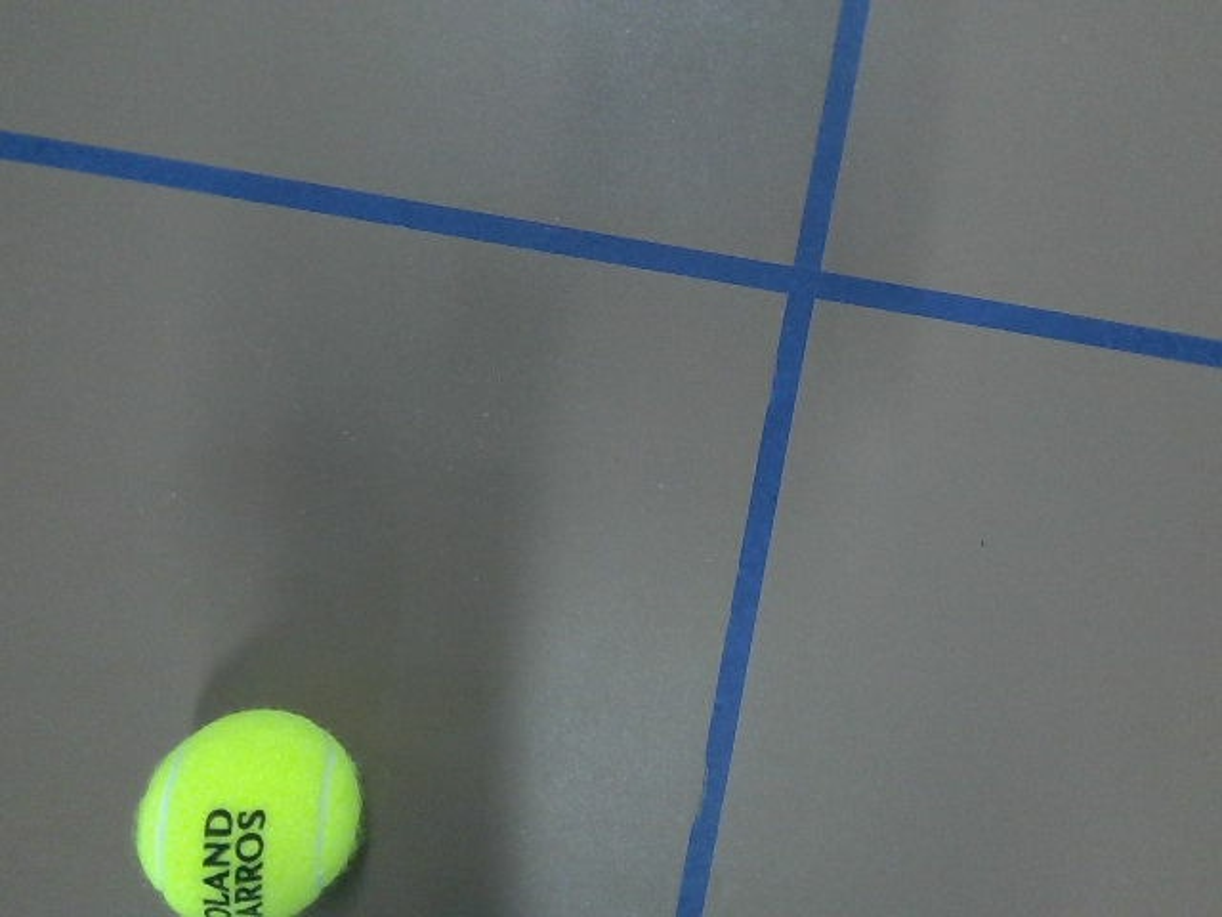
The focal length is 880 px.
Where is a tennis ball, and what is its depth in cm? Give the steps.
Position in the image: (249, 816)
Edges: (138, 812), (359, 812)
Apparent size = 359 - 138 = 221 px
Actual size ≈ 6.8 cm
Depth = focal length · actual size / apparent size = 880 · 6.8 / 221 = 27.1 cm
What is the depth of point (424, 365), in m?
0.33
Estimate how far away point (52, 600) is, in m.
0.33
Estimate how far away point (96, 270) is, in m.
0.32
